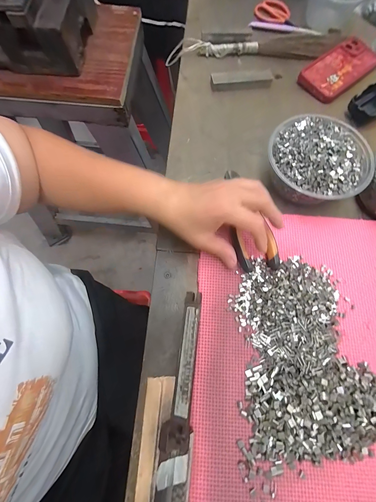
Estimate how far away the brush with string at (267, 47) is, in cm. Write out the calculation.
Edge pixels: (171, 52), (339, 43)
True size: about 32.4 cm
Apparent size = sqrt((339 - 171)^2 + (52 - 43)^2) = 168 px
Focal length: about 220 px
Depth = focal length * true size / apparent size = 220 * 32.4 / 168 = 42.4 cm
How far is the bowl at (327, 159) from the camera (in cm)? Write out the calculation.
Edge pixels: (268, 161), (375, 161)
True size: about 14.9 cm
Apparent size = 375 - 268 = 107 px
Depth = focal length * true size / apparent size = 220 * 14.9 / 107 = 30.6 cm
